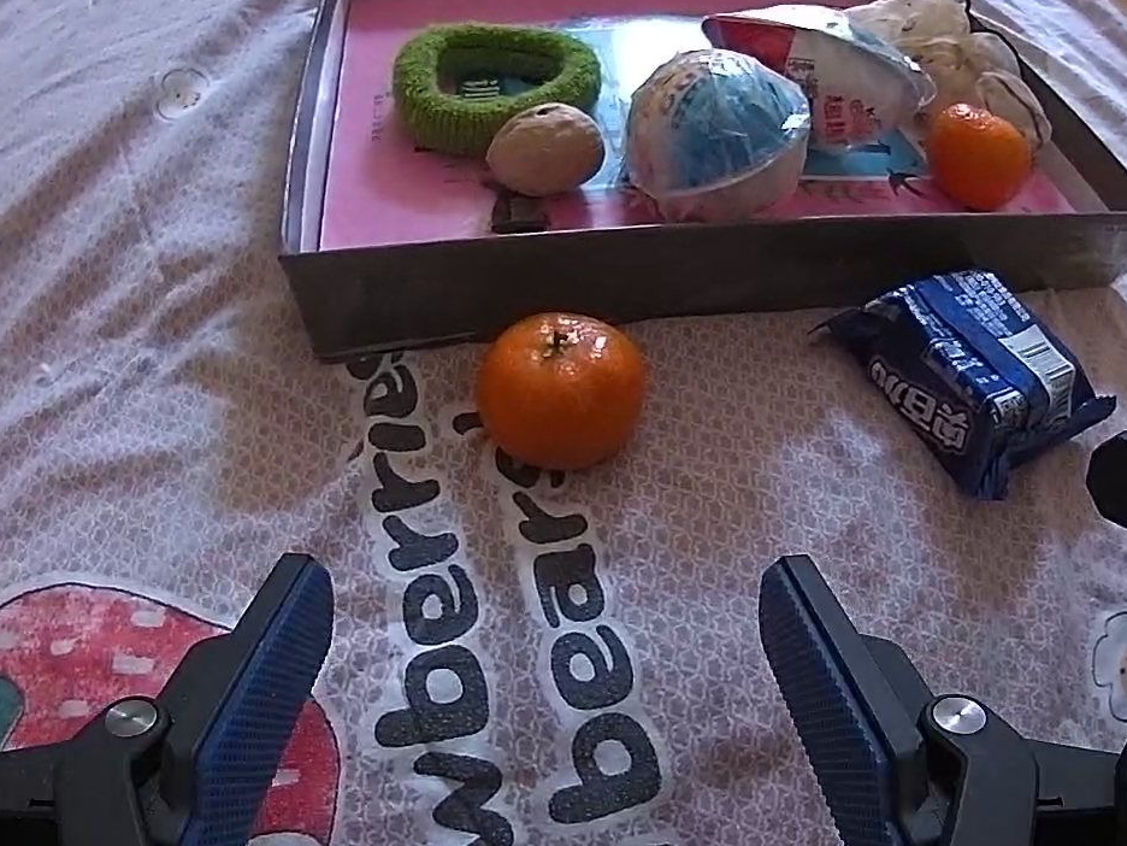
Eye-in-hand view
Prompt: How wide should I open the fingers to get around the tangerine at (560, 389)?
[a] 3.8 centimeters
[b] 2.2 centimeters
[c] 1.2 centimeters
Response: a

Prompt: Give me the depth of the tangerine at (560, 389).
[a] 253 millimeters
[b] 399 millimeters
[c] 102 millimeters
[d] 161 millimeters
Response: d

